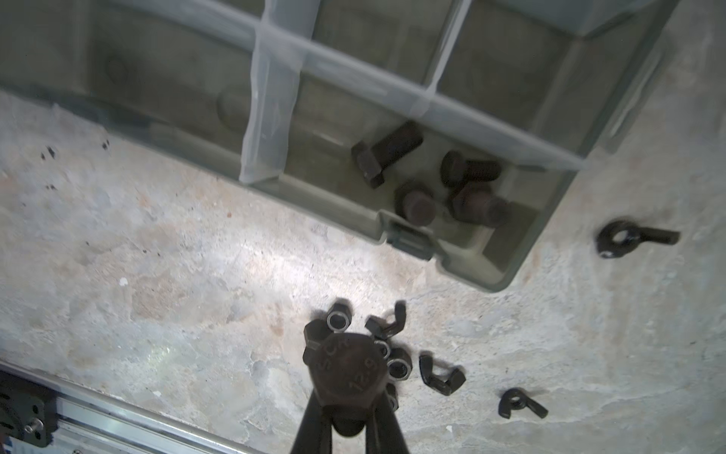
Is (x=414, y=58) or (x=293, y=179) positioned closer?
(x=414, y=58)

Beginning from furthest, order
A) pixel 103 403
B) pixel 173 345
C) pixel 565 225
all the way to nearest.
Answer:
pixel 103 403
pixel 173 345
pixel 565 225

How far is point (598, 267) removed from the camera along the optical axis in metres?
0.17

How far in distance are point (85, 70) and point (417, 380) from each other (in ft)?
1.06

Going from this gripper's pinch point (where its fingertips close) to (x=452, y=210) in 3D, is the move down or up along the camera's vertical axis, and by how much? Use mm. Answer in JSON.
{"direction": "up", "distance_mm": 68}

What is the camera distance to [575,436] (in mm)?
211

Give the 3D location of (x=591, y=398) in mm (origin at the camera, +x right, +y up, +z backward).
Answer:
(190, -118, -200)

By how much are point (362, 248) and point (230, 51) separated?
14.6cm

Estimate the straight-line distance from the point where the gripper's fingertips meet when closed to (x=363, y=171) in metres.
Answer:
0.11

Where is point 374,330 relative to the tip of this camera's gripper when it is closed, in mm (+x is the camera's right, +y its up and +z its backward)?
(16, -16, -102)

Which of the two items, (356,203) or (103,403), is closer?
(356,203)

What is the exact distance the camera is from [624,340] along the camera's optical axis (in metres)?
0.18

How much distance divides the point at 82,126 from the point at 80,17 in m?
0.06

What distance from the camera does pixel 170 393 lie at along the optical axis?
0.25 m

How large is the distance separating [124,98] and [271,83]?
0.419ft

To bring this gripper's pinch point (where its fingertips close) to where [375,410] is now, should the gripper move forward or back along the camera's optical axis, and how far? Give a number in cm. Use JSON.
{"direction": "back", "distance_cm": 2.2}

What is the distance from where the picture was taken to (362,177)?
17.0 cm

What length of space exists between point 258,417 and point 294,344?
0.09 m

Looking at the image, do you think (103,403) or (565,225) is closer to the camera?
(565,225)

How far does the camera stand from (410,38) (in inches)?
5.71

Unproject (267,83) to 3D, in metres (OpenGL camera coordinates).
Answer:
(-0.041, 0.070, -0.121)

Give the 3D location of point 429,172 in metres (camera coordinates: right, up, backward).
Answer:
(0.050, 0.040, -0.164)

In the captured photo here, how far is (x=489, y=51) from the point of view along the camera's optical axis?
0.467 feet

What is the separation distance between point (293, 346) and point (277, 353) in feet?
0.06

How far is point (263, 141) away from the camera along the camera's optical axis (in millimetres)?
134

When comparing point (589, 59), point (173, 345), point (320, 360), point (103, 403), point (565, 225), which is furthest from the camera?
point (103, 403)

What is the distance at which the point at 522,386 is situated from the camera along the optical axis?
204 mm
